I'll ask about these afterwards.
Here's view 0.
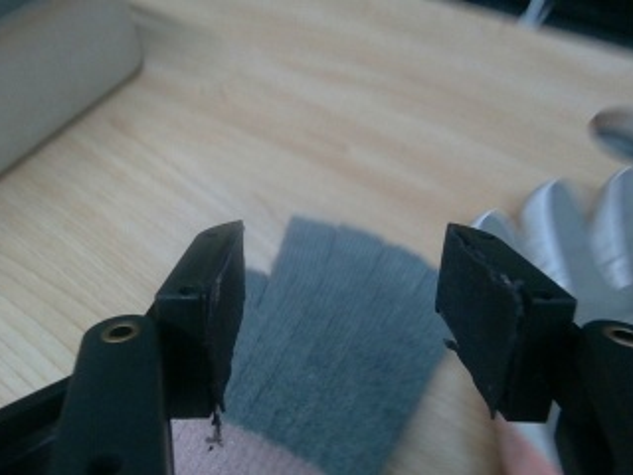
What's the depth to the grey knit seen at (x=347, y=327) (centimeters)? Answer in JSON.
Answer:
{"estimate_cm": 18.4}
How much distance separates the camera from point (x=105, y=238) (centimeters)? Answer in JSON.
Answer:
{"estimate_cm": 21.9}
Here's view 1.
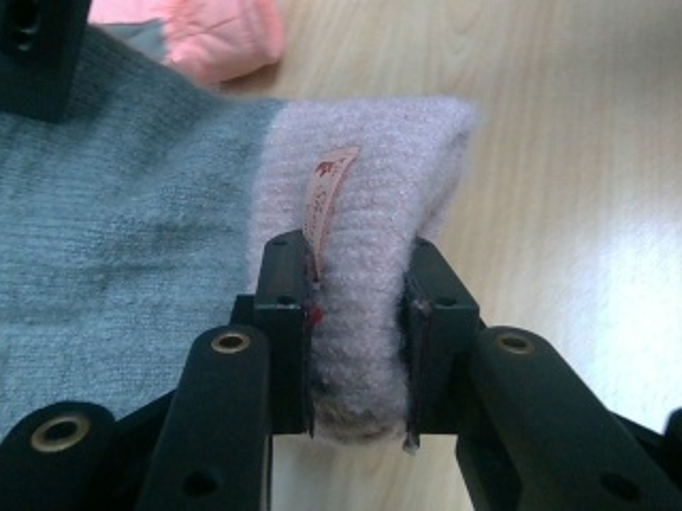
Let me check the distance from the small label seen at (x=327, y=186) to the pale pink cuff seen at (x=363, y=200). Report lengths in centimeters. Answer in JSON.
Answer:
{"estimate_cm": 1.0}
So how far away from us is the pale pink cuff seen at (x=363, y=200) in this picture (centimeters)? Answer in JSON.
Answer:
{"estimate_cm": 9.9}
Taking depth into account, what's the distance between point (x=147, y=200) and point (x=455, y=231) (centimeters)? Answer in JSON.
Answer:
{"estimate_cm": 13.8}
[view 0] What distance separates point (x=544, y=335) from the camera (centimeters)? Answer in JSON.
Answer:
{"estimate_cm": 7.2}
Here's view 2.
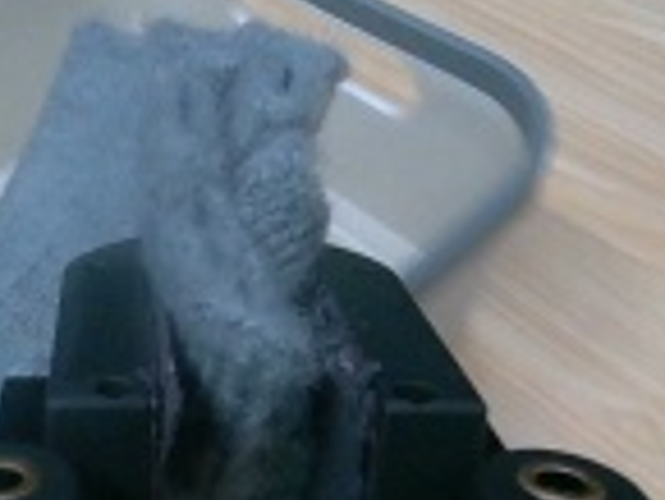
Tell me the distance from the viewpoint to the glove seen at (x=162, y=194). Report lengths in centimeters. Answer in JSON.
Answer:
{"estimate_cm": 10.5}
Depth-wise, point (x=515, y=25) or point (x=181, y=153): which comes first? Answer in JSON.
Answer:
{"estimate": "point (x=181, y=153)"}
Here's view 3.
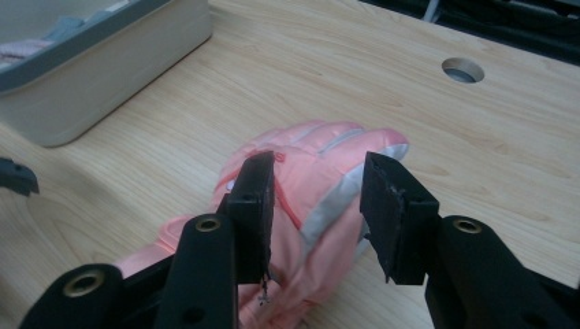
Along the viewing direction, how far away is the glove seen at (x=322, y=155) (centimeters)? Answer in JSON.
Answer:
{"estimate_cm": 16.9}
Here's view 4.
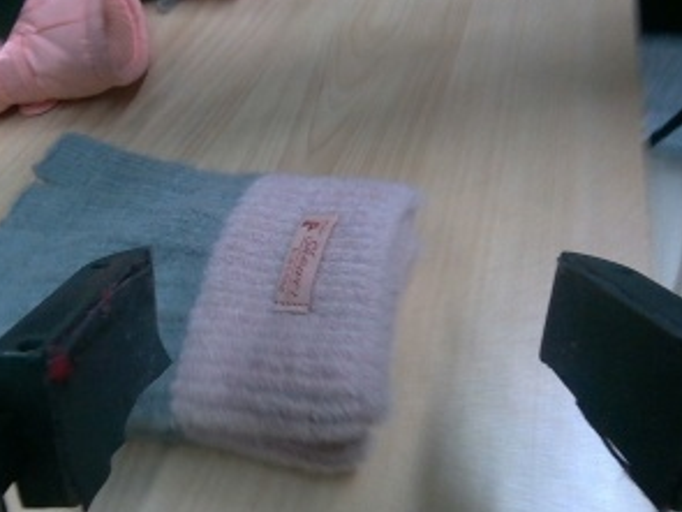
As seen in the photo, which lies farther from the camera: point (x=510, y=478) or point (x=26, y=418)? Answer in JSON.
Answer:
{"estimate": "point (x=510, y=478)"}
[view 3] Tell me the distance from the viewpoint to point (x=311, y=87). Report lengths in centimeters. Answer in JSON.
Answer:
{"estimate_cm": 34.0}
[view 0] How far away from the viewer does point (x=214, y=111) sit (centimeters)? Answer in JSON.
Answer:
{"estimate_cm": 27.5}
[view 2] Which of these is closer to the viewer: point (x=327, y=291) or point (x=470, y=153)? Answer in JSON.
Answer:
{"estimate": "point (x=327, y=291)"}
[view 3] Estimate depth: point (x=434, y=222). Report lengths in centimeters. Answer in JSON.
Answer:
{"estimate_cm": 7.4}
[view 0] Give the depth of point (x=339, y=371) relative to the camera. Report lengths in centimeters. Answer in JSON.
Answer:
{"estimate_cm": 17.3}
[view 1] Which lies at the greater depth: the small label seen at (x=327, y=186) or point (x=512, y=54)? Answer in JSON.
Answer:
{"estimate": "point (x=512, y=54)"}
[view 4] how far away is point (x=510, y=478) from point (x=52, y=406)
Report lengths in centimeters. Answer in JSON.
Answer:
{"estimate_cm": 11.1}
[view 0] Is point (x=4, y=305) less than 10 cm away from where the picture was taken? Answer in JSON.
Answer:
{"estimate": false}
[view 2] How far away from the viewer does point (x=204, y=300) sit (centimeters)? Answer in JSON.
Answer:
{"estimate_cm": 9.5}
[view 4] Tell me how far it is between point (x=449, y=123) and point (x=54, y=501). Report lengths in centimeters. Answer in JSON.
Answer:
{"estimate_cm": 19.6}
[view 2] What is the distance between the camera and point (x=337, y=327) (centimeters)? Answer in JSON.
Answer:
{"estimate_cm": 9.2}
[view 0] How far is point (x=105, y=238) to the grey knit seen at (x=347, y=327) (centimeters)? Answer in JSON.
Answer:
{"estimate_cm": 13.3}
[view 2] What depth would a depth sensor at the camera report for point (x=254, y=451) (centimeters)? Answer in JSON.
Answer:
{"estimate_cm": 8.9}
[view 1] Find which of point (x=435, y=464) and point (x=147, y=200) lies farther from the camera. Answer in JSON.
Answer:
{"estimate": "point (x=435, y=464)"}
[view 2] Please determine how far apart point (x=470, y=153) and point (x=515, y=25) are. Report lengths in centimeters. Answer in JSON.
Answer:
{"estimate_cm": 15.2}
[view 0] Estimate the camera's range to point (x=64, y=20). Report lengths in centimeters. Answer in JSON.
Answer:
{"estimate_cm": 22.8}
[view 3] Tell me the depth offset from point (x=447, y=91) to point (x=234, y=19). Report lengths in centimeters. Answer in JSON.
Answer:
{"estimate_cm": 8.2}
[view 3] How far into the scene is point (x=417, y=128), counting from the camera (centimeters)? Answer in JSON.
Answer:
{"estimate_cm": 30.6}
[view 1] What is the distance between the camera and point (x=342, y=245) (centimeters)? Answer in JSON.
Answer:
{"estimate_cm": 9.7}
